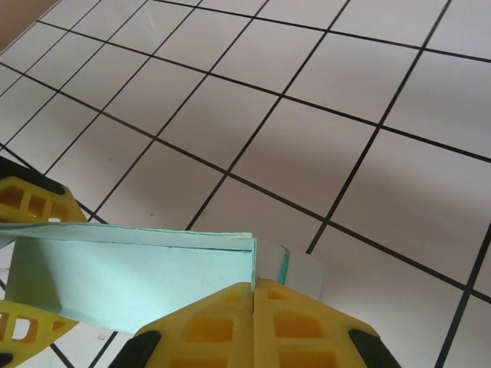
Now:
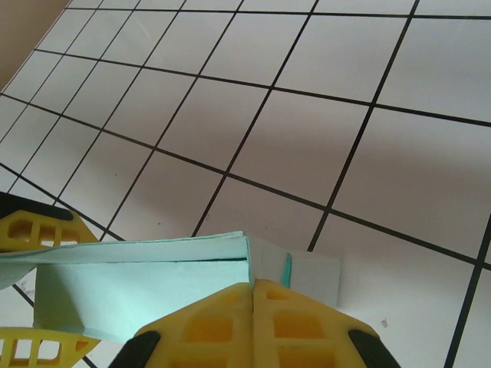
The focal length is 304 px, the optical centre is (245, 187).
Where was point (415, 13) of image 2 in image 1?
[426, 46]
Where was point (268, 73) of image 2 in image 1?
[279, 81]
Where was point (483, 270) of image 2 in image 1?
[471, 296]
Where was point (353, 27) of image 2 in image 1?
[367, 51]
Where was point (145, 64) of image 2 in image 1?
[154, 54]
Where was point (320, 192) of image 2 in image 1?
[320, 204]
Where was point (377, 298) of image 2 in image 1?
[367, 313]
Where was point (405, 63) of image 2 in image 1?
[413, 91]
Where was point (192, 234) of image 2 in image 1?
[187, 228]
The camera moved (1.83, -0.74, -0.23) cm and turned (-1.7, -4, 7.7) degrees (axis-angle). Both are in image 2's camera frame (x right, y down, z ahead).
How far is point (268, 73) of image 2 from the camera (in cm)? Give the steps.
In image 1: (279, 81)
Lens distortion: small
With the camera's turn undone = (279, 81) rotated by (1.7, 4, -7.7) degrees = (286, 65)
Disparity in x = 286 − 268 = 18 px
Pixels from centre = 286 − 245 = 41 px
Depth = (focal length × move right − pixels from centre × move ahead) ÷ disparity = (304 × 1.83 − 41 × (-0.23)) ÷ 18 = (556.32 − (-9.43)) ÷ 18 = 565.75 ÷ 18 = 31.4 cm
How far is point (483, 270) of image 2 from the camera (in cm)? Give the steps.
In image 1: (471, 296)
Lens distortion: small
With the camera's turn undone = (471, 296) rotated by (1.7, 4, -7.7) degrees = (516, 258)
Disparity in x = 516 − 483 = 33 px
Pixels from centre = 516 − 245 = 271 px
Depth = (focal length × move right − pixels from centre × move ahead) ÷ disparity = (304 × 1.83 − 271 × (-0.23)) ÷ 33 = (556.32 − (-62.33)) ÷ 33 = 618.65 ÷ 33 = 18.7 cm
